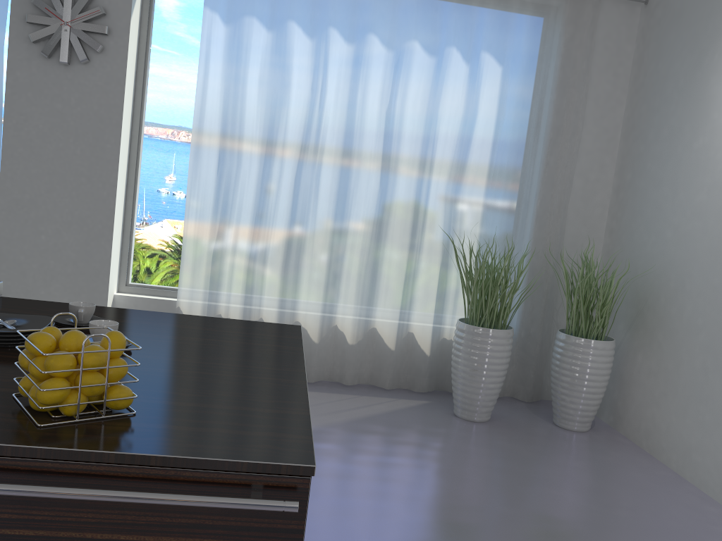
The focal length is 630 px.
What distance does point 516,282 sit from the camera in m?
4.03

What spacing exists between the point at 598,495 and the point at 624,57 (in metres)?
3.22

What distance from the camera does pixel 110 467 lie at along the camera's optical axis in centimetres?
110

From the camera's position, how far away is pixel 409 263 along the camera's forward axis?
4.59 metres

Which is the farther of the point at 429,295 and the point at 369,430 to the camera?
the point at 429,295

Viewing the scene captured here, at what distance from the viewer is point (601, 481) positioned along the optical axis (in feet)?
11.3

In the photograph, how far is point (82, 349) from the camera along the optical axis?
1.19 metres

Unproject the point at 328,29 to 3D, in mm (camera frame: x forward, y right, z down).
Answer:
(4386, -230, -1694)

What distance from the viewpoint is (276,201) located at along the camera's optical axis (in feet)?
14.7

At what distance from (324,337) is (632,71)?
305 cm

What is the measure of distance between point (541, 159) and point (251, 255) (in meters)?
2.25

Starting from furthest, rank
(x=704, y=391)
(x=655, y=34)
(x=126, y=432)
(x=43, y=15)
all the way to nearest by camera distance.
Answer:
(x=655, y=34), (x=43, y=15), (x=704, y=391), (x=126, y=432)

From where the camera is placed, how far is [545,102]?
4564 mm

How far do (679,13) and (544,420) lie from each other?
291 centimetres

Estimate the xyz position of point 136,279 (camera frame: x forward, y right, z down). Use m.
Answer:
(4.60, -1.65, 0.06)

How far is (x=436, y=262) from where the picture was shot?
4.60 meters

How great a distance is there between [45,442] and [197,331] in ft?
3.26

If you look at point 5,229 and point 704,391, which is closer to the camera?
point 704,391

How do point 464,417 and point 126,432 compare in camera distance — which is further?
point 464,417

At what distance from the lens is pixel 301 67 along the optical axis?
14.3 ft

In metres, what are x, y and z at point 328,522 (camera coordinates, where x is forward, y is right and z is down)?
(2.64, -0.14, 1.06)

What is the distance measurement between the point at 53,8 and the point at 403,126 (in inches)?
96.2

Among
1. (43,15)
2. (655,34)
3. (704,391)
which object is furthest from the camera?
(655,34)
